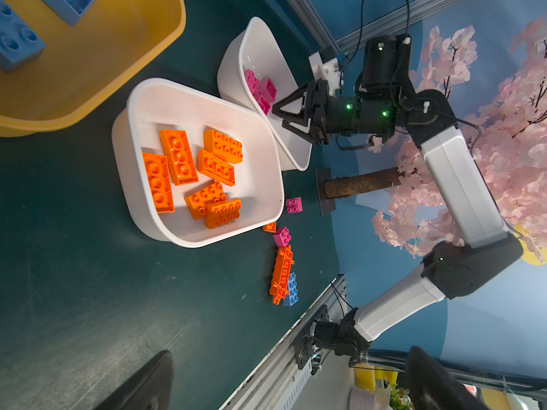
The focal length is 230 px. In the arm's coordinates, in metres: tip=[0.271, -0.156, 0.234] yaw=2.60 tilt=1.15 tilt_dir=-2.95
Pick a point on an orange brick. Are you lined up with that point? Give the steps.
Orange brick: at (174, 138)
Going straight down, the gripper lands at: (75, 314)
Gap right in the picture ≈ 0.064 m
Gap up in the picture ≈ 0.186 m
Picture right, in the arm's axes = (cos(yaw), sin(yaw)) = (cos(2.60), sin(2.60)) = (-0.857, 0.516)
Picture up, in the arm's axes = (-sin(yaw), cos(yaw)) = (-0.516, -0.857)
Move = gap right × picture right + gap up × picture up = 0.064 × (-0.857, 0.516) + 0.186 × (-0.516, -0.857) = (-0.151, -0.126) m
Goal = tip + move = (0.271, -0.156) + (-0.151, -0.126) = (0.120, -0.282) m
Length of the move = √((-0.151)² + (-0.126)²) = 0.197 m
Lined up (within 0.02 m)? 0.197 ≥ 0.02, so no
